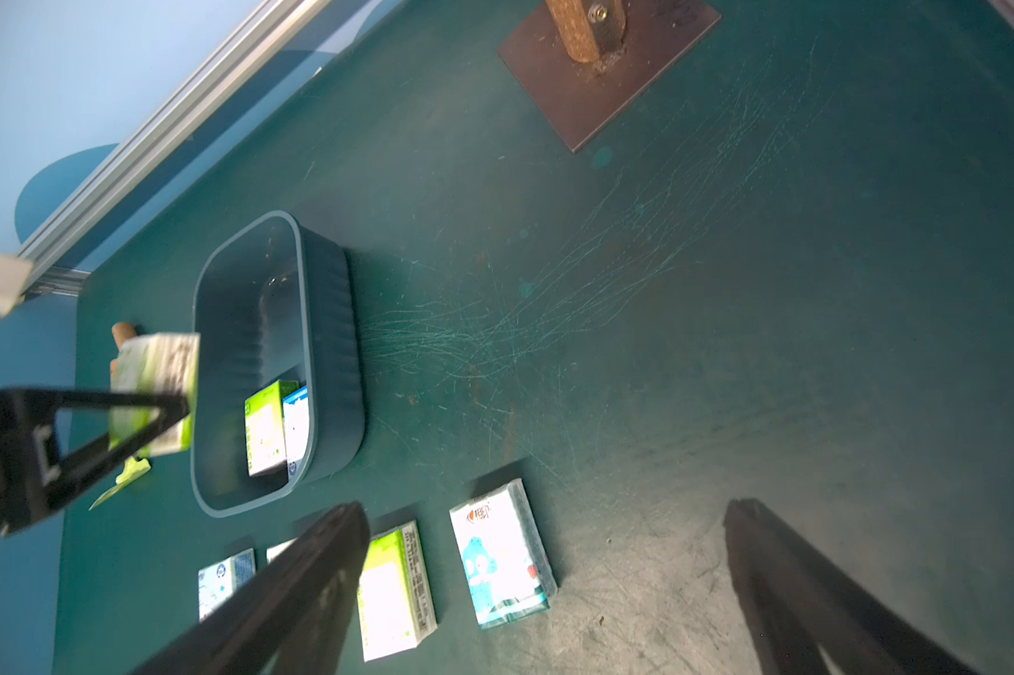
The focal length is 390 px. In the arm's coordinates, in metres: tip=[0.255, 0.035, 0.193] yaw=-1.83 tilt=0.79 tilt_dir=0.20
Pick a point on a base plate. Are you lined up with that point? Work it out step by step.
Base plate: at (609, 78)
Where the gripper would land if it went straight down: (652, 456)
Error right in the picture ≈ -0.018 m
Error up in the picture ≈ 0.283 m
Picture right, in the arm's axes = (cos(yaw), sin(yaw)) = (cos(-1.83), sin(-1.83)) = (-0.256, -0.967)
Picture up, in the arm's axes = (-sin(yaw), cos(yaw)) = (0.967, -0.256)
Move = error right · picture right + error up · picture up = -0.018 · (-0.256, -0.967) + 0.283 · (0.967, -0.256) = (0.278, -0.055) m
Target = tip + move = (0.255, 0.035) + (0.278, -0.055) = (0.533, -0.020) m
Length of the move = √(0.278² + (-0.055)²) = 0.283 m
Lined up (within 0.02 m)? 0.283 ≥ 0.02, so no
